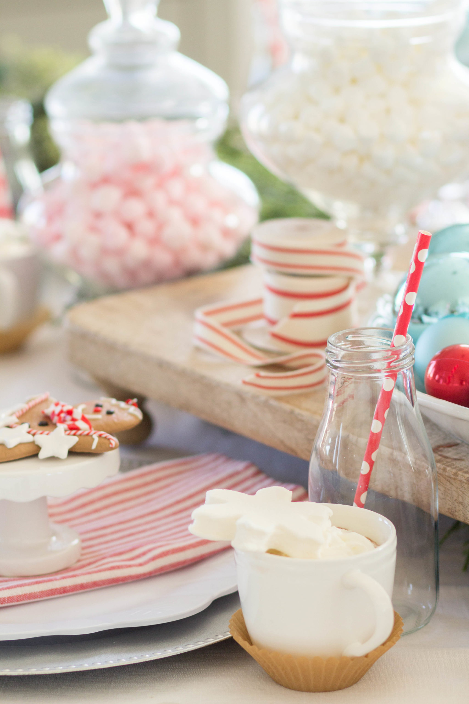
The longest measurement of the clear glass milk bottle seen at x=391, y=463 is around 14.1 centimeters.
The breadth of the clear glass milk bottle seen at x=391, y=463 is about 5.8 centimeters.
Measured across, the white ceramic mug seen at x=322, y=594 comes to 6.7 centimeters.
